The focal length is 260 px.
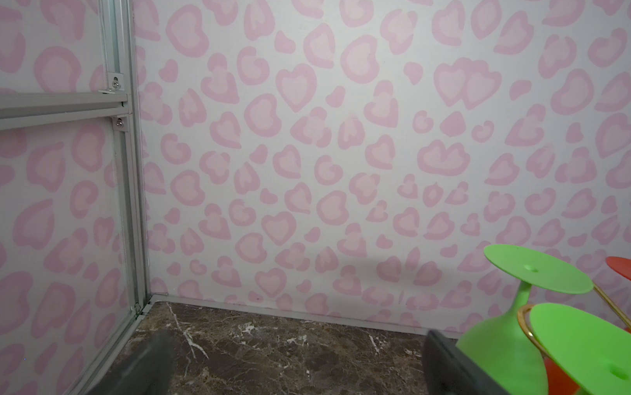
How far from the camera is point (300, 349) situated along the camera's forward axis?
1.698 feet

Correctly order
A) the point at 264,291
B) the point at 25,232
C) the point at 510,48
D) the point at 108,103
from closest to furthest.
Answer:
the point at 25,232 → the point at 108,103 → the point at 510,48 → the point at 264,291

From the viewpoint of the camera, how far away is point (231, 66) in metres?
0.450

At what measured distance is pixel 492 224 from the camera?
1.921 feet

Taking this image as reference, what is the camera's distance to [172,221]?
0.534m

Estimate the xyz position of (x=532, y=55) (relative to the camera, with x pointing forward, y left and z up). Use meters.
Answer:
(0.488, -0.375, 0.231)

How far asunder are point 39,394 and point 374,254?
1.991ft

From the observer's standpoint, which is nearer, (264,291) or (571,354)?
(571,354)

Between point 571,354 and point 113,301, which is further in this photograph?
point 113,301

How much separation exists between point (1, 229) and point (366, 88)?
21.72 inches

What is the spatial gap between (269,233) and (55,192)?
35.5 centimetres

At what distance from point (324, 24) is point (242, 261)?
1.522ft

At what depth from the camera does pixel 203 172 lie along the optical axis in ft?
1.658

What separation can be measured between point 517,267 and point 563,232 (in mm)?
482

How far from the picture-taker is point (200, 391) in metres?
0.412

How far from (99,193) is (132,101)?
0.161 m

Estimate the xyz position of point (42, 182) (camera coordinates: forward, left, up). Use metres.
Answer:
(0.322, 0.369, 0.019)

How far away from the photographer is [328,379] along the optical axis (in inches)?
18.75

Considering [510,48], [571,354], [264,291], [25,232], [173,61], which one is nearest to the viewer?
[571,354]

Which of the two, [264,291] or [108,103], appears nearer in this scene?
[108,103]

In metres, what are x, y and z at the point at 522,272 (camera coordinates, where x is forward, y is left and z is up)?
(0.249, -0.182, -0.062)

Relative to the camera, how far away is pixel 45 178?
0.326m

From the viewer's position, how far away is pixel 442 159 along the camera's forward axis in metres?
0.534
